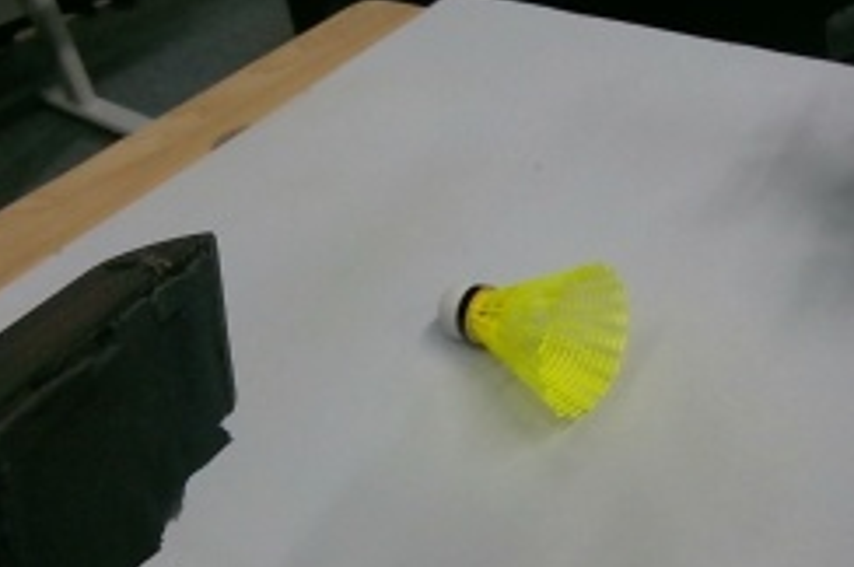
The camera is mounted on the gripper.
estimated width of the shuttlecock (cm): 6.2
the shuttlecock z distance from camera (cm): 31.9
